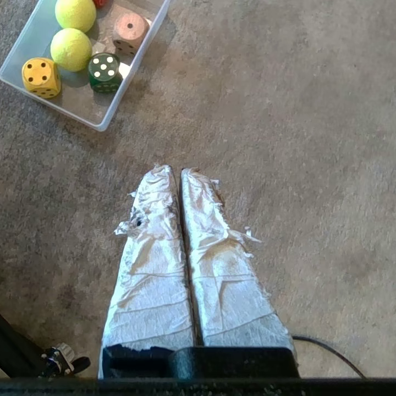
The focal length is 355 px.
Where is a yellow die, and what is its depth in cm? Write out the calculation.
Position in the image: (41, 77)
Edge pixels: (23, 83), (58, 74)
Apparent size = sqrt((58 - 23)**2 + (83 - 74)**2) = 36 px
Physical size ~ 5.7 cm
Depth = focal length * physical size / apparent size = 355 * 5.7 / 36 = 56.2 cm
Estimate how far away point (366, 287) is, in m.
0.597
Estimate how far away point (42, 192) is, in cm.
59.7
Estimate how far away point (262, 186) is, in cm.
60.4
